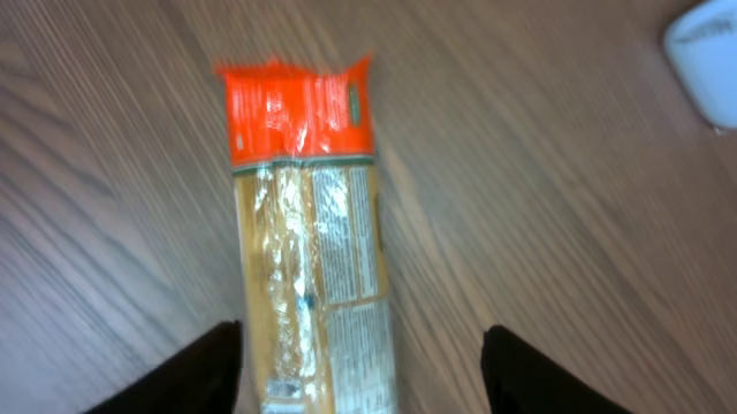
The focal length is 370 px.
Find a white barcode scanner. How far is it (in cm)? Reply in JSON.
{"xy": [703, 33], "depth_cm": 24.8}
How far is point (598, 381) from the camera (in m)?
0.264
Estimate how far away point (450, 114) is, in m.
0.253
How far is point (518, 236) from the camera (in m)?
0.258
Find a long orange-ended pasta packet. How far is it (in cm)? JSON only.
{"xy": [318, 323], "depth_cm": 19.9}
